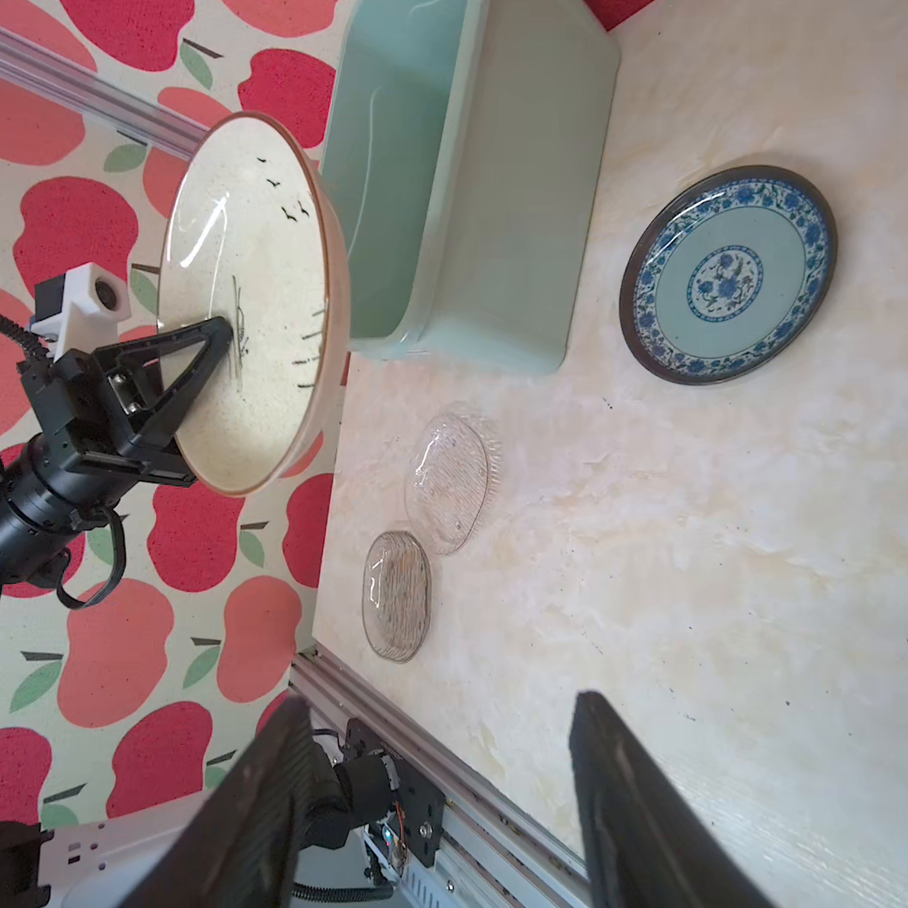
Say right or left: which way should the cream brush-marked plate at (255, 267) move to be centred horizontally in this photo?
Right.
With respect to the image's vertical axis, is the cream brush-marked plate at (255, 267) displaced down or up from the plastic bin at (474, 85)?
Down.
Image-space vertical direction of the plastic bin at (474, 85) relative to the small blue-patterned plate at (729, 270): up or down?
Up.
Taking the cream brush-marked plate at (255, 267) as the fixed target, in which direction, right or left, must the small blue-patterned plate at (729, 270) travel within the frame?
Left.
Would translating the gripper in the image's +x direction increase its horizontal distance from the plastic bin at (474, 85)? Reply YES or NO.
NO.
